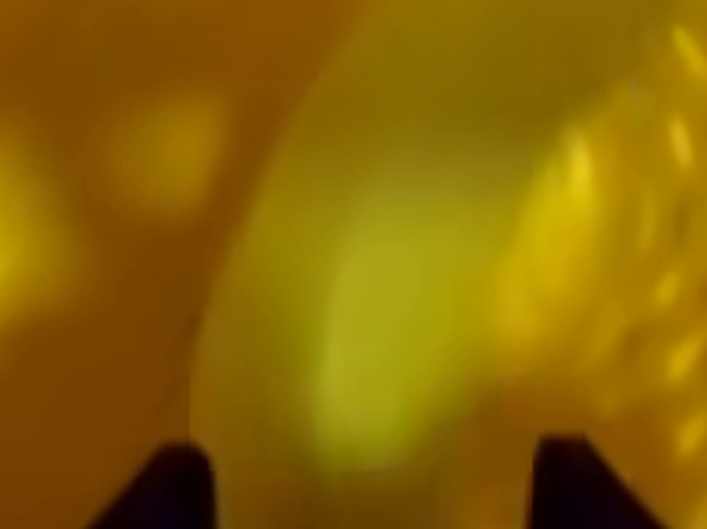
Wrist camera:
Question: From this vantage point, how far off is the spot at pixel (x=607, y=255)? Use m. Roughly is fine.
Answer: Approx. 0.25 metres.

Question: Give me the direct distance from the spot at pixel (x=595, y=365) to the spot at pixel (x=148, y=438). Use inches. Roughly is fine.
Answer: Approx. 4 inches.

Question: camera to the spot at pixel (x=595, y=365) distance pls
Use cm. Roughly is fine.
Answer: Approx. 24 centimetres.

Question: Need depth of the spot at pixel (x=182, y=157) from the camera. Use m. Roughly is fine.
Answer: Approx. 0.23 metres.

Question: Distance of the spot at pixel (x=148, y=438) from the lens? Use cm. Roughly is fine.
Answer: Approx. 23 centimetres.

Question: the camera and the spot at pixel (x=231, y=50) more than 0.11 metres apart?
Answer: Yes.

